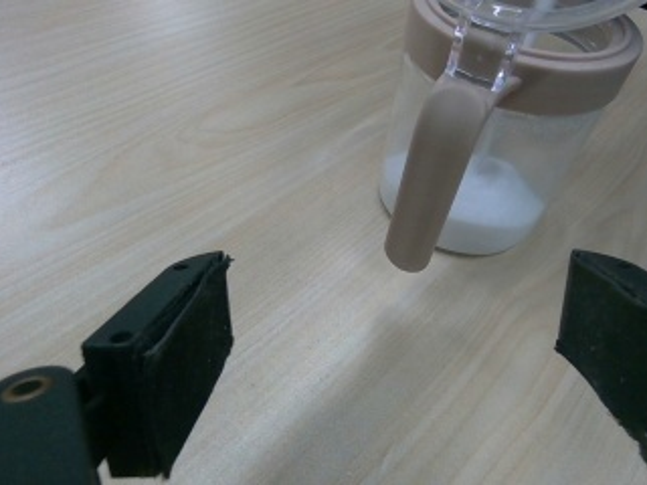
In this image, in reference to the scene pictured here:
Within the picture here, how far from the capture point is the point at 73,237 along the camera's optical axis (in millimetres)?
192

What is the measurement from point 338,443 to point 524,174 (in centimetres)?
11.5

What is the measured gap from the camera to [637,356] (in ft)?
0.23

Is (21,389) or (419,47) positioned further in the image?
(419,47)

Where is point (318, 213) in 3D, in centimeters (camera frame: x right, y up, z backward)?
(-0.2, 1.4, -20.7)

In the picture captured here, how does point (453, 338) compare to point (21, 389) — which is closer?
point (21, 389)

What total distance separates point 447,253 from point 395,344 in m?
0.05

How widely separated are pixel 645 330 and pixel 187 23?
1.125 feet

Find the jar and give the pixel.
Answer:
[484, 152]

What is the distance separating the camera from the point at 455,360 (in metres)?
0.16

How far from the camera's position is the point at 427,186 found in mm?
130

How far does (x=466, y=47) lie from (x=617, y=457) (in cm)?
14.2

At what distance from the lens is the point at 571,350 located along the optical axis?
0.09m

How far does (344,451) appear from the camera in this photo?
140mm

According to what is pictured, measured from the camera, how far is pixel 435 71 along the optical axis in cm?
14.0

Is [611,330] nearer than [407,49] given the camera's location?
Yes

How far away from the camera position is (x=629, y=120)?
0.904 ft

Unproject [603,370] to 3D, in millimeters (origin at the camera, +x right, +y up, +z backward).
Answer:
(52, -24, -77)
